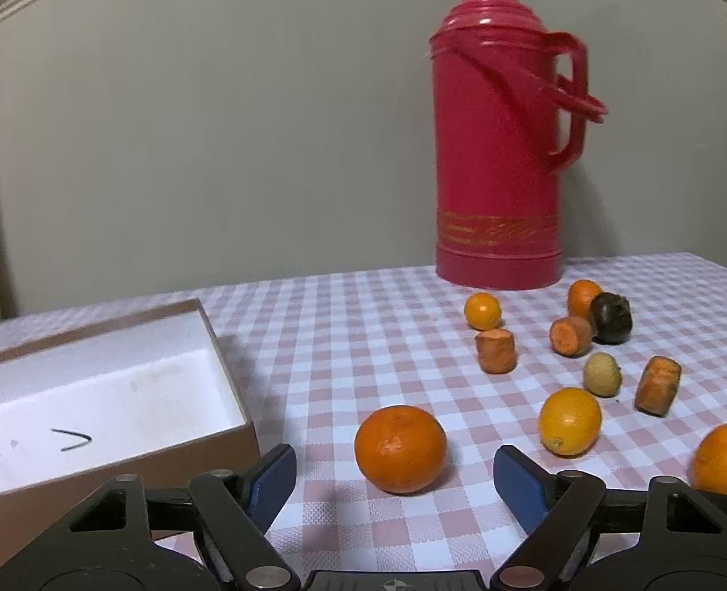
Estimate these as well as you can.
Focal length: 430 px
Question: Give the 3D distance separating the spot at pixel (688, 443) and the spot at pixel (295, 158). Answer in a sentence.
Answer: The spot at pixel (688, 443) and the spot at pixel (295, 158) are 52.5 cm apart.

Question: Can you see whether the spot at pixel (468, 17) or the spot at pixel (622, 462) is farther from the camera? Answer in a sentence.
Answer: In terms of distance to the camera, between the spot at pixel (468, 17) and the spot at pixel (622, 462) the larger belongs to the spot at pixel (468, 17).

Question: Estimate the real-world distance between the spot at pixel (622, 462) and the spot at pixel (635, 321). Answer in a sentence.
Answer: The distance from the spot at pixel (622, 462) to the spot at pixel (635, 321) is 21.6 cm.

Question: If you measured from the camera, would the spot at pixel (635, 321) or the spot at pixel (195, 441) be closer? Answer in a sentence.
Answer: Between the spot at pixel (635, 321) and the spot at pixel (195, 441), the one more in the foreground is the spot at pixel (195, 441).

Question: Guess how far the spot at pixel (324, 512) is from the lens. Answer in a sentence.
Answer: Relative to the camera, the spot at pixel (324, 512) sits at a depth of 17.3 cm.

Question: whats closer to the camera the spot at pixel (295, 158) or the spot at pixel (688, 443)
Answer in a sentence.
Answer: Of the spot at pixel (295, 158) and the spot at pixel (688, 443), the one in front from the camera's view is the spot at pixel (688, 443).

